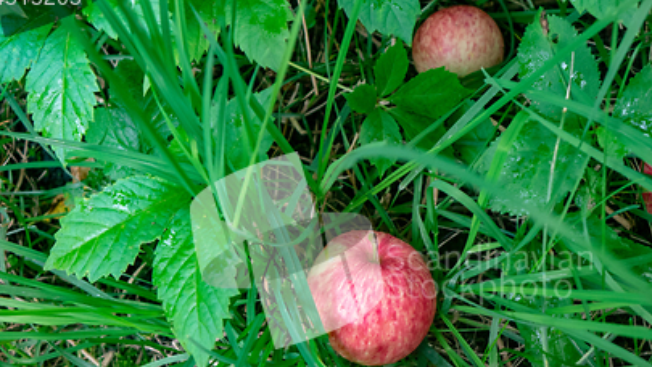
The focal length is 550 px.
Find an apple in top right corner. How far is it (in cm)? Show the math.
Position in the image: (458, 41)
Edge pixels: (412, 45), (503, 37)
Size in the image = √((503 - 412)² + (45 - 37)²) = 91 px
True size ≈ 5.6 cm
Depth = focal length · true size / size in the image = 550 · 5.6 / 91 = 33.8 cm
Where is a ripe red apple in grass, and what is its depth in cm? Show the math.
Position in the image: (372, 296)
Edge pixels: (345, 234), (400, 359)
Size in the image = √((400 - 345)² + (359 - 234)²) = 137 px
True size ≈ 7.2 cm
Depth = focal length · true size / size in the image = 550 · 7.2 / 137 = 28.9 cm
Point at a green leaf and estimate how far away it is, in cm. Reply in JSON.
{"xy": [189, 292], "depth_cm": 26.8}
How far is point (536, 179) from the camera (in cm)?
28.5
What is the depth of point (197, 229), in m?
0.269
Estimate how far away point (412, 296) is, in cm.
28.8
